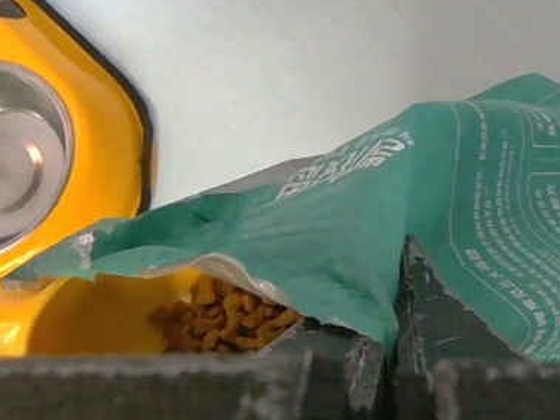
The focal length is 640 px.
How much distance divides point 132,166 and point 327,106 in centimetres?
14.4

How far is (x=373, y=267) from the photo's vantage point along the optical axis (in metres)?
0.116

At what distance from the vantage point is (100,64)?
50.4 cm

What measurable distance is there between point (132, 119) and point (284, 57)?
11.9 cm

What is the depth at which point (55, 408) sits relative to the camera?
3.6 cm

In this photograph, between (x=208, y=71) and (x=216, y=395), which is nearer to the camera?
(x=216, y=395)

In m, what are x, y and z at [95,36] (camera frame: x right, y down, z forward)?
(-0.138, -0.134, 0.513)

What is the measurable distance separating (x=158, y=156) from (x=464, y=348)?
422 mm

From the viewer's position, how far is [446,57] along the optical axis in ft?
1.544

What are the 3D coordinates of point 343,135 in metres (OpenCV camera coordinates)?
(0.048, -0.055, 0.468)

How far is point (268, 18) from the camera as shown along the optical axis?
19.61 inches

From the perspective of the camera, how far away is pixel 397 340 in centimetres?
8.5

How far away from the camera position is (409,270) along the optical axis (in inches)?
4.56

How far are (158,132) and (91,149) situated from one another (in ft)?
0.180

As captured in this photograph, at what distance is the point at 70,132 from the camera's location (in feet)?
1.462

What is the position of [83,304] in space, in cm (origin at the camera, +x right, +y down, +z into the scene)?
(-5.3, 2.6, 19.2)

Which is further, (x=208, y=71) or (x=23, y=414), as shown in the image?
(x=208, y=71)

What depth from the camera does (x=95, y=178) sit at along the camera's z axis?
1.476ft

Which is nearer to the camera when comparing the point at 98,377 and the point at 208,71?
the point at 98,377

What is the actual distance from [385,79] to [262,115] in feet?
0.315

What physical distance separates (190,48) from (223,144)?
8.3cm
